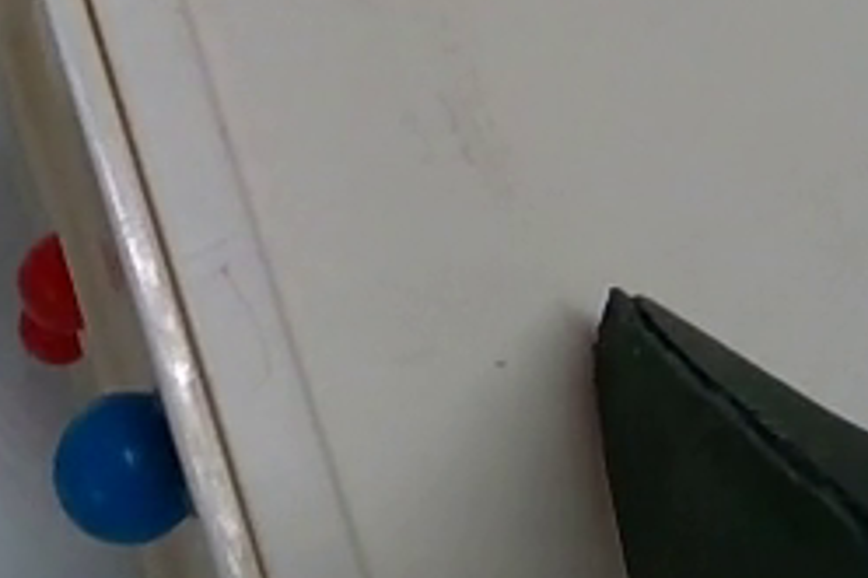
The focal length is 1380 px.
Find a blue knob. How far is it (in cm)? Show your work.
Position in the image: (117, 471)
Edge pixels: (95, 399), (137, 544)
Apparent size = sqrt((137 - 95)**2 + (544 - 399)**2) = 151 px
Physical size ~ 1.9 cm
Depth = focal length * physical size / apparent size = 1380 * 1.9 / 151 = 17.4 cm
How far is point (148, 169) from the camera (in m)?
0.141
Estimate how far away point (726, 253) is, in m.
0.151
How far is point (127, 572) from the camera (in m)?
0.362
